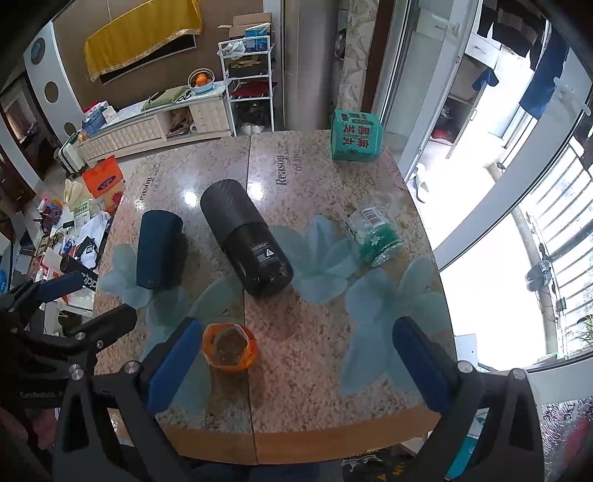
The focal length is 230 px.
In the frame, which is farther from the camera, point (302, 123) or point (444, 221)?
point (302, 123)

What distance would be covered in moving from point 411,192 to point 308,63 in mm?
1109

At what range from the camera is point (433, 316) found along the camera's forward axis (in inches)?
12.16

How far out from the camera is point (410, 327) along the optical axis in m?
0.093

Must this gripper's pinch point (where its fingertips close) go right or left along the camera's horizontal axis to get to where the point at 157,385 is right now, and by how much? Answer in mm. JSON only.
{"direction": "left", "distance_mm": 55}

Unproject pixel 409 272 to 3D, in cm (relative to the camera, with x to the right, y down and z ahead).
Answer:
(18.1, 3.2, 34.2)

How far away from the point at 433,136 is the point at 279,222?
183.9cm

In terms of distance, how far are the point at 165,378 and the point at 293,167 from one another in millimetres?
433

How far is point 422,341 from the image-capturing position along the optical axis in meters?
0.083

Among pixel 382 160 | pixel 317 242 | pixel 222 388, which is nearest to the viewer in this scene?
pixel 222 388

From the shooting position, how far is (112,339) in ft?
0.301

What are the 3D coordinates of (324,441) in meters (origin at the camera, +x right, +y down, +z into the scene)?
(0.035, 0.258, 0.230)

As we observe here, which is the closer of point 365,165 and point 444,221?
point 365,165

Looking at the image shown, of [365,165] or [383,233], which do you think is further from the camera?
[365,165]

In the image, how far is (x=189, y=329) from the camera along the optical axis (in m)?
0.098

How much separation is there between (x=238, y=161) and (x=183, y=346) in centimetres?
43.8

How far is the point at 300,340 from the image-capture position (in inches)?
11.66

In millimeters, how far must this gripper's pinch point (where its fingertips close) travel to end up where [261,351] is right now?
194

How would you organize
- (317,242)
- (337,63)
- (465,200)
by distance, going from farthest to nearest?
1. (465,200)
2. (337,63)
3. (317,242)

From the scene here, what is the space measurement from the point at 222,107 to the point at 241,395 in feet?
5.622

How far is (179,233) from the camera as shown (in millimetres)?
336

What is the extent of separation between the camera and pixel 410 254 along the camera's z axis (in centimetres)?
35.7

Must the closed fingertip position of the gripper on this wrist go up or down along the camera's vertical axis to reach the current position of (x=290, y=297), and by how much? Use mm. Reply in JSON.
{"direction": "down", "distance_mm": 27}

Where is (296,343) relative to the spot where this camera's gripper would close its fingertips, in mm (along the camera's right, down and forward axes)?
(-5, 87, 165)

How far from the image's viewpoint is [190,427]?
0.229 m

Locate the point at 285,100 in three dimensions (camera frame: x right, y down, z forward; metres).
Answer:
(-0.098, -1.113, 1.398)

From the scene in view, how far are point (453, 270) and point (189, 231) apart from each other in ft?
3.283
